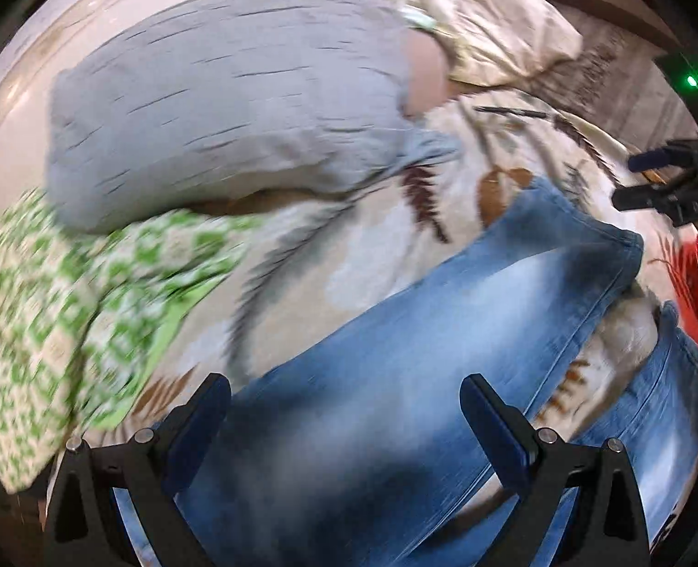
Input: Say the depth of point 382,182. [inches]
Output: 12.2 in.
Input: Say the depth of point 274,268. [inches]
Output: 11.0 in.
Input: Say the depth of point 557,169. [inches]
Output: 10.9 in.
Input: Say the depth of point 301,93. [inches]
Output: 9.3 in.
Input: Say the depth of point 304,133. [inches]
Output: 9.9 in.
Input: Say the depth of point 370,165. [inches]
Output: 11.5 in.
